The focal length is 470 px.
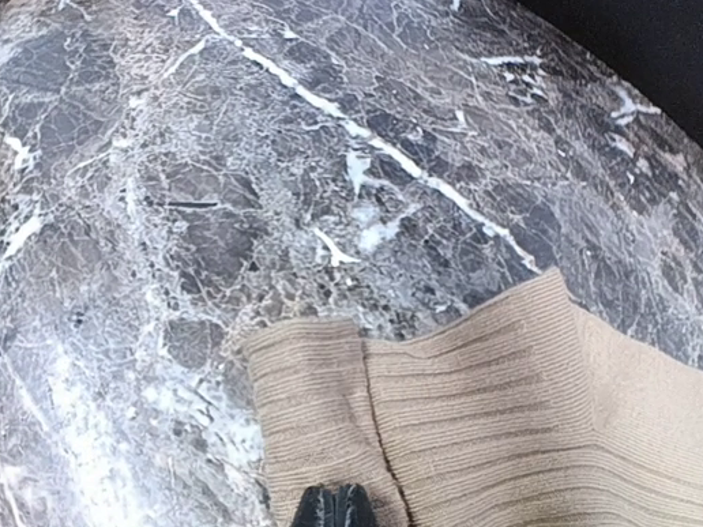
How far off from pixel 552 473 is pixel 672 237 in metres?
0.12

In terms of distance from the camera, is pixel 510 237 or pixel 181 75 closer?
pixel 510 237

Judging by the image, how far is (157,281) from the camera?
13.3 centimetres

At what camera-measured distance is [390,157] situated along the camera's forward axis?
0.17m

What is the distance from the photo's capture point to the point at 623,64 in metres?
0.22

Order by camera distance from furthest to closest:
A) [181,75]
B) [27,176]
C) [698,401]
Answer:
[181,75] > [27,176] > [698,401]

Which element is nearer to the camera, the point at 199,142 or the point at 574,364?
the point at 574,364

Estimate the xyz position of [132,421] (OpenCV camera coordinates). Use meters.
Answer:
(-0.058, 0.042, 0.110)

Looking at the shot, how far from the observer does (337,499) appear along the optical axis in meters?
0.09

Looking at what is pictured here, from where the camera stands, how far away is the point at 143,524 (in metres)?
0.10

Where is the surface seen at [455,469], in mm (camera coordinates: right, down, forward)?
(26, 50, 105)

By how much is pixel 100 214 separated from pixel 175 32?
0.12m

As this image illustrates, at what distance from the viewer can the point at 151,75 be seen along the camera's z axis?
0.611ft

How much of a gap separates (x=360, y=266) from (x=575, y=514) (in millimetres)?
94

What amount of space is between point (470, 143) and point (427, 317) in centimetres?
8.0

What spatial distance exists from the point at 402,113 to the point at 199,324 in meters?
0.12

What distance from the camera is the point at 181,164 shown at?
0.16 m

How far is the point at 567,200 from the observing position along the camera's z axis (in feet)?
0.55

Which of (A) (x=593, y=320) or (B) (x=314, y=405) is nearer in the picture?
(B) (x=314, y=405)

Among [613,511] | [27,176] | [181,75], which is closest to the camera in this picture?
[613,511]

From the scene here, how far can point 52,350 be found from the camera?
11.7cm

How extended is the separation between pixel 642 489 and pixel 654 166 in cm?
14.8

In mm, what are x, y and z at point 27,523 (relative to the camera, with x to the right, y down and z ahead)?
(-86, 70, 90)
